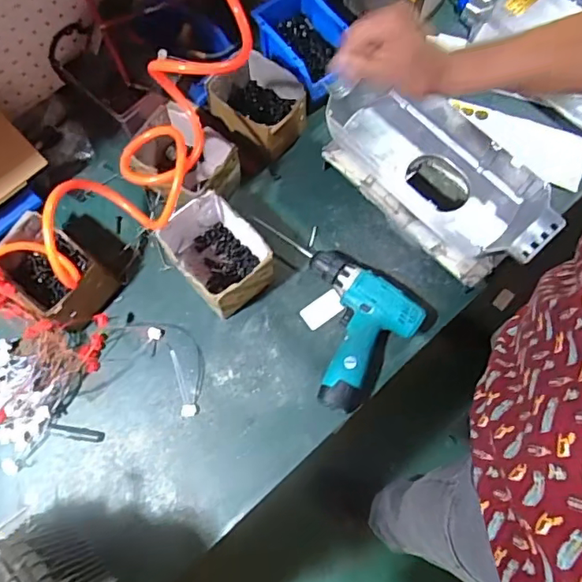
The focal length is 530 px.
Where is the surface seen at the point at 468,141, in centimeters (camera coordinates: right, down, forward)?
(26.4, -22.2, 78.1)

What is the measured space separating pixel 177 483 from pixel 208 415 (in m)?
0.10

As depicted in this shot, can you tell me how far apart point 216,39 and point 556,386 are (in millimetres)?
817

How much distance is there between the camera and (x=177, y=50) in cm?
87.0

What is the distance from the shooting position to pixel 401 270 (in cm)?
82.7

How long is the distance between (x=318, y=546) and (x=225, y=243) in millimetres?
887

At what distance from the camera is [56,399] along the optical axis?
75.6 cm

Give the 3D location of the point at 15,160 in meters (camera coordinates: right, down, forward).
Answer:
(-0.428, -0.203, 0.816)

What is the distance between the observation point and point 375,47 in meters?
0.54

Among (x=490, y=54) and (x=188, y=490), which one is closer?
(x=490, y=54)

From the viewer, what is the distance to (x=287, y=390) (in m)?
0.77

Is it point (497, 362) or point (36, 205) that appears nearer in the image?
point (497, 362)

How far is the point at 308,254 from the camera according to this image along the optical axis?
0.82m

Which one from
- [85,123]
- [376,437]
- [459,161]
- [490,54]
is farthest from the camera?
[376,437]

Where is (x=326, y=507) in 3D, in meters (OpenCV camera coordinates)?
(0.087, 0.539, 1.310)

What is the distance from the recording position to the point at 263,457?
2.427 feet

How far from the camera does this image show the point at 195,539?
0.71m

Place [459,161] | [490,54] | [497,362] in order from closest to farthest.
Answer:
[497,362], [490,54], [459,161]

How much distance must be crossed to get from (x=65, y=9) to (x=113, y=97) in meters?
0.14

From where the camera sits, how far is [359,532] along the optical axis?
51.97 inches

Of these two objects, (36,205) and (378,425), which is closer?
(36,205)

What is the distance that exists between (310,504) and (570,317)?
113.2cm

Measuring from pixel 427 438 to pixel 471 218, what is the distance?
672 millimetres
